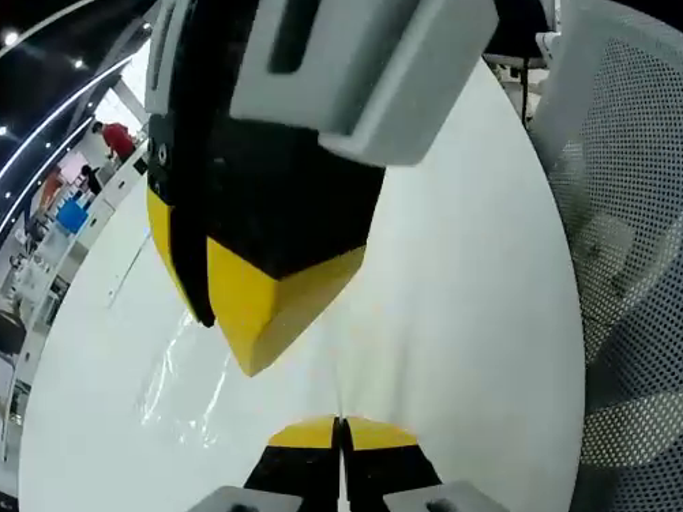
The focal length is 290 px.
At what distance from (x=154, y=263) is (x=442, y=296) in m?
0.417

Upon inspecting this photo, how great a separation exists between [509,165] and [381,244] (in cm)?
14.6

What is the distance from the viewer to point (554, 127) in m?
0.193

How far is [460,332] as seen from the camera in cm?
15.9

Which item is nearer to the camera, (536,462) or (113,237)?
(536,462)

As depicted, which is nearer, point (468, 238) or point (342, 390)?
point (342, 390)

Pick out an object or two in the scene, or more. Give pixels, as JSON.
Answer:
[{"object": "white mesh chair", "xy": [661, 297]}]

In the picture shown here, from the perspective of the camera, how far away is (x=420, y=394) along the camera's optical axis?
0.146 meters

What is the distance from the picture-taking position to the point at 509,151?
9.29 inches

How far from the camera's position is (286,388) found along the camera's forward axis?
18.0 cm

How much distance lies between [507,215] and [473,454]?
16.8 centimetres

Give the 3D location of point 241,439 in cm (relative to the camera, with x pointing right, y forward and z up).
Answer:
(-7.1, 16.6, -12.8)

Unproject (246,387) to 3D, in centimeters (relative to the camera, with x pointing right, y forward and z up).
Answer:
(-7.2, 19.2, -9.7)

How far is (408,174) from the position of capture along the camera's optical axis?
26.8 cm

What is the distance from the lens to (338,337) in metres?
0.191

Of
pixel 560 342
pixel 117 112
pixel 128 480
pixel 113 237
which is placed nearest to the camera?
pixel 560 342

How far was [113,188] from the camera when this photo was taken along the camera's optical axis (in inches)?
71.63

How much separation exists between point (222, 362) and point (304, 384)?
0.084 m
